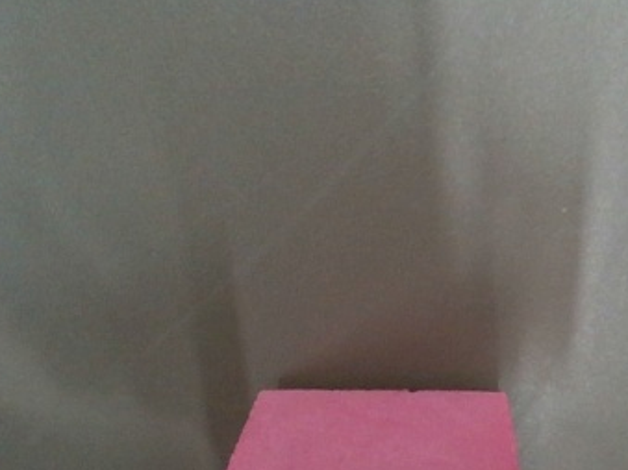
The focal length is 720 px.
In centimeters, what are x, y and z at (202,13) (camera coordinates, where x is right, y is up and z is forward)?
(-2.2, 4.5, 15.7)

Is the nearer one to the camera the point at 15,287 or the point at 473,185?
the point at 473,185

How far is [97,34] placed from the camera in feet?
0.529

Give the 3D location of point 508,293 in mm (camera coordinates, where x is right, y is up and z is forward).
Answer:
(45, -13, 163)

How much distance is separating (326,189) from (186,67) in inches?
1.52

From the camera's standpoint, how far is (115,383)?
183 mm

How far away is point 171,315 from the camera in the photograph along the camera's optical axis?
17.6 centimetres

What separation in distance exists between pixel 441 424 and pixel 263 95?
8.0 cm

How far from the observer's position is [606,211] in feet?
0.507

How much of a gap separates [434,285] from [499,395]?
30 mm

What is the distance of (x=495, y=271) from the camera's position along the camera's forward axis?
16.2cm

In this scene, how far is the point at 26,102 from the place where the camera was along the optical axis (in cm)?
16.7

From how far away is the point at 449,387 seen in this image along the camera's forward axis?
171 mm

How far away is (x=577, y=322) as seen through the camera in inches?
6.38

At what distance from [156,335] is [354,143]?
0.067 metres

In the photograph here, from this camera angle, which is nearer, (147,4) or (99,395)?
(147,4)

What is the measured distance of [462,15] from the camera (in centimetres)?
14.9

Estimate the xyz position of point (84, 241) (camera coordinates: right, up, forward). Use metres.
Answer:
(-0.052, -0.002, 0.174)

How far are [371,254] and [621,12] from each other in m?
0.074

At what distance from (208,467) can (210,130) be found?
3.37 inches

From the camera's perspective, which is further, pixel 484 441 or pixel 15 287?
pixel 15 287
